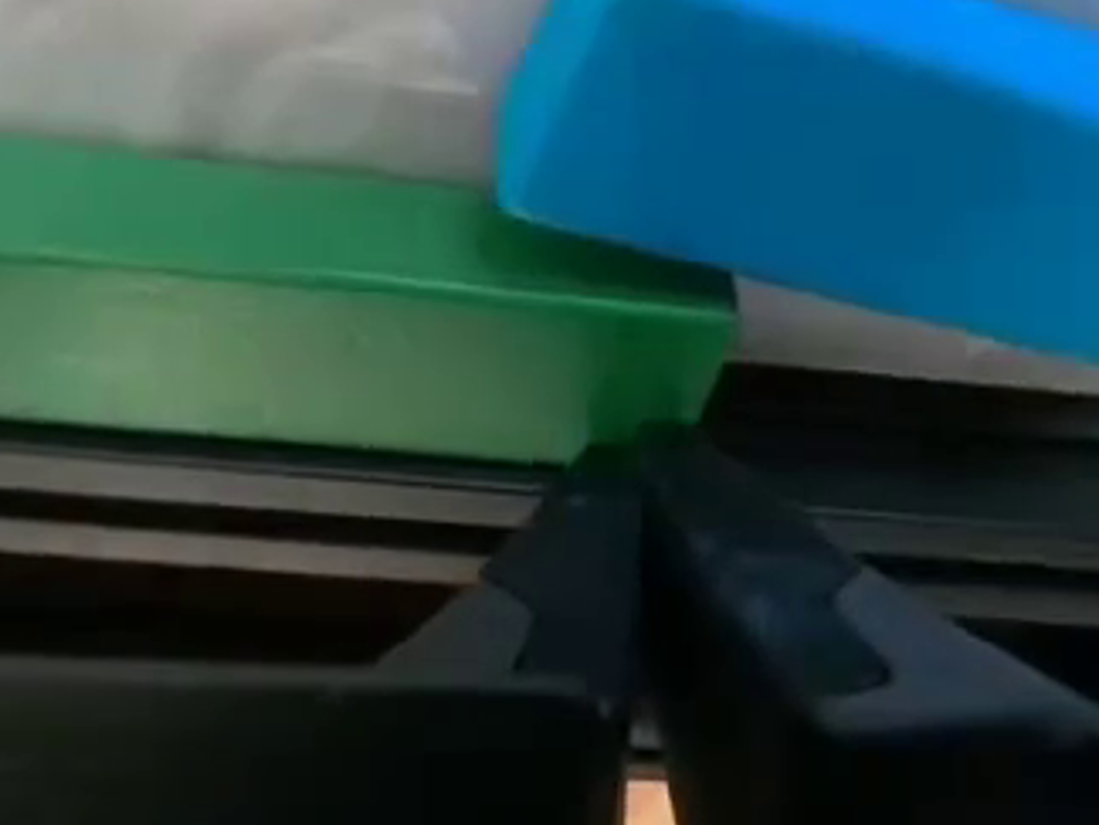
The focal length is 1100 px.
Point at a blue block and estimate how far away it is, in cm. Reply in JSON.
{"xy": [798, 120], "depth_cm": 7.5}
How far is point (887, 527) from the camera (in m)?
0.103
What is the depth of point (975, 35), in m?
0.075
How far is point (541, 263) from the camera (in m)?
0.089
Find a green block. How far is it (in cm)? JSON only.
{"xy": [127, 290], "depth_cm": 8.7}
